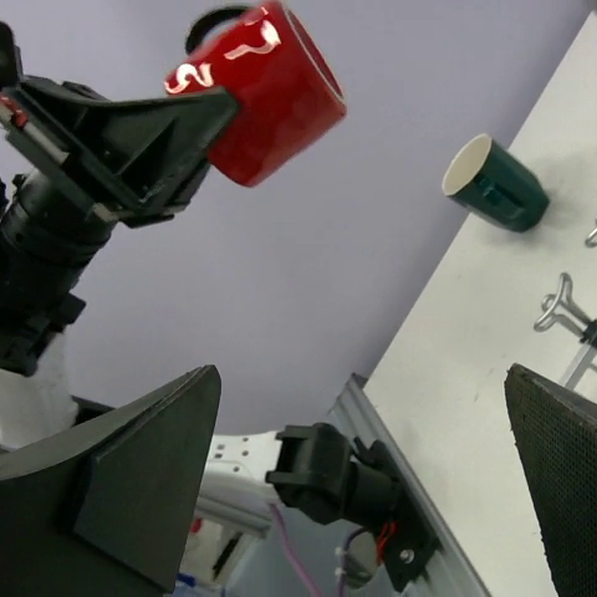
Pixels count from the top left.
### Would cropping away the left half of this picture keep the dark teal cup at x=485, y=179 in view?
Yes

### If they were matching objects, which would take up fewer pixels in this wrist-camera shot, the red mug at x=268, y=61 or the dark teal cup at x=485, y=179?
The dark teal cup

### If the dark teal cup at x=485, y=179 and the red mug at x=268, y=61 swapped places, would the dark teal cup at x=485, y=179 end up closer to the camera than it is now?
Yes

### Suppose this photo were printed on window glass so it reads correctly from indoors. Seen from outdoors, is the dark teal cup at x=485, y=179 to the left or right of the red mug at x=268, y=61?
Left

